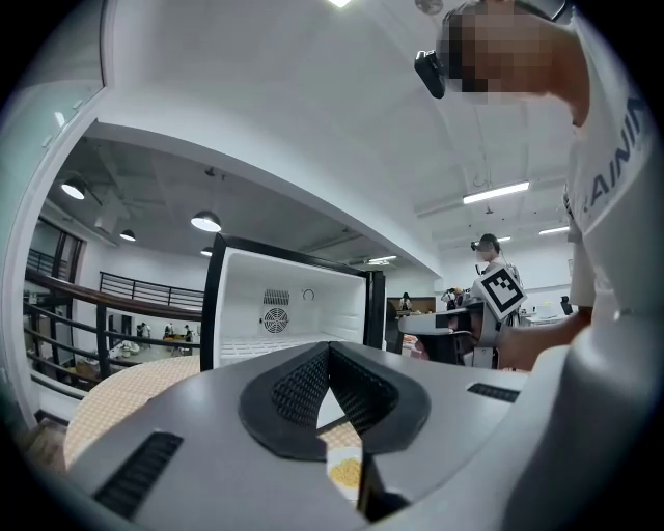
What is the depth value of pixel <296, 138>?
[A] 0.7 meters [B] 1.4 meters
[B]
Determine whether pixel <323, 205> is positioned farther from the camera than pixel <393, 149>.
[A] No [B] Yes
[A]
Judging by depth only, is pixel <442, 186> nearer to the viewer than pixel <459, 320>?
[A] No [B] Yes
[A]
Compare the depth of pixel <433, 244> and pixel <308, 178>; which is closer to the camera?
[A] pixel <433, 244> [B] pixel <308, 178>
[B]
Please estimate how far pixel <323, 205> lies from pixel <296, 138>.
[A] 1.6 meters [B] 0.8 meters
[B]
